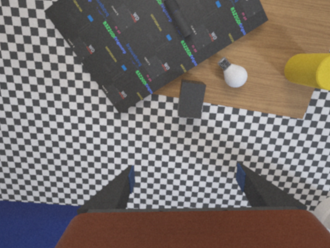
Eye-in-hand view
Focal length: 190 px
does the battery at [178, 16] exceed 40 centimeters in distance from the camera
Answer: No.
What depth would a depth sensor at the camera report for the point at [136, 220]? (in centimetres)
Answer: Maybe 9.4 centimeters.
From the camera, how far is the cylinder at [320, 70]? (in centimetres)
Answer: Approximately 19.8 centimeters.
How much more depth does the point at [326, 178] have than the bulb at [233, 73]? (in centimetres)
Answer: 8.2 centimeters behind.
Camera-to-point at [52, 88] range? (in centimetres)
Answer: Looks like 28.8 centimeters.
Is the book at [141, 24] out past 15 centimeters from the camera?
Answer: Yes.
